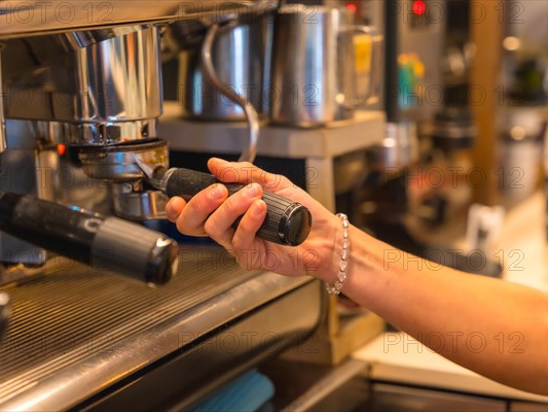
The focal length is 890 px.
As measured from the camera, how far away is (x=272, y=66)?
959 mm

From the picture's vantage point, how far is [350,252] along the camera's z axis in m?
0.83

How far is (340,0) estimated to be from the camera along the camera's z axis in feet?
3.85

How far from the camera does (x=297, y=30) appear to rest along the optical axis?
933 mm

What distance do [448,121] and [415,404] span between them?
0.67m

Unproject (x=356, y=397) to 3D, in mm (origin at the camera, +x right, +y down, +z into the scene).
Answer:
(92, 212, 989)

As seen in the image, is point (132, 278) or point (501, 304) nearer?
point (132, 278)

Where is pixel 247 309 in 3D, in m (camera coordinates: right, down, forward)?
(-0.02, 0.09, 0.80)

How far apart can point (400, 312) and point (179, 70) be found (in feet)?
1.27

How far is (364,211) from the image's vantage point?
55.4 inches

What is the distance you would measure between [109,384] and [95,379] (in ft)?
0.06

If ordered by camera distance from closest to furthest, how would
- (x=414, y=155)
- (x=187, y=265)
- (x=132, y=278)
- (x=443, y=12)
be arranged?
(x=132, y=278)
(x=187, y=265)
(x=414, y=155)
(x=443, y=12)

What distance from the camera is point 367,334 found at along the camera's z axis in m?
1.08

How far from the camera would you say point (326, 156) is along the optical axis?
3.05 ft

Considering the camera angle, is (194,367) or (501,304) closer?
(194,367)

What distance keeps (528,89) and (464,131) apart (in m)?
0.94

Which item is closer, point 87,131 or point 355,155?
point 87,131

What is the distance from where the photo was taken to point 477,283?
2.96 ft

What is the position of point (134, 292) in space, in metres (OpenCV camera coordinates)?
(-0.13, 0.08, 0.80)

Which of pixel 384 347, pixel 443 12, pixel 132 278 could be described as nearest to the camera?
pixel 132 278

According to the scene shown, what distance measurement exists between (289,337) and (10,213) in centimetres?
37

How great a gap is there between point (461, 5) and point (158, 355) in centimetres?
125

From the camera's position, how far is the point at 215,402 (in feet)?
2.76
